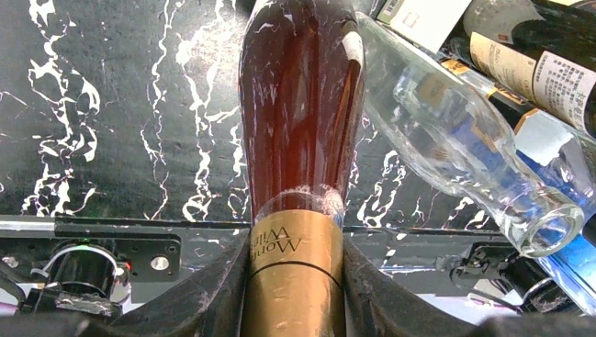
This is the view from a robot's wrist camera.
### Determine the additional camera distance of the spot at (84, 205) over the spot at (417, 124). Report lengths in m. Leave out the unit.
0.176

### Does the camera see the spot at (185, 114) at a greater distance than the spot at (286, 187)?
yes

### Using depth, how far is the spot at (286, 187) from the spot at (355, 171) (m)? Leave out the unit.
0.330

### Please give distance of the spot at (417, 124) from the spot at (185, 114). Report lengths in m. Leave out the unit.
0.228

